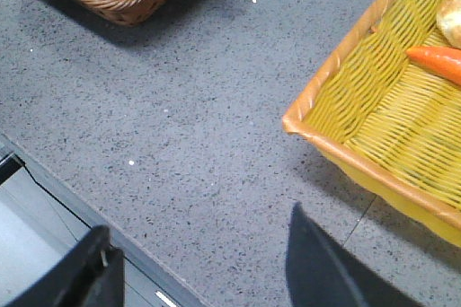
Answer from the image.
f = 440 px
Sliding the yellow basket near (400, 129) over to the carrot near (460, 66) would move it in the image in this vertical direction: up.
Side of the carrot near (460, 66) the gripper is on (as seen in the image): left
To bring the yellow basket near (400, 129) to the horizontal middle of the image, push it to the left.
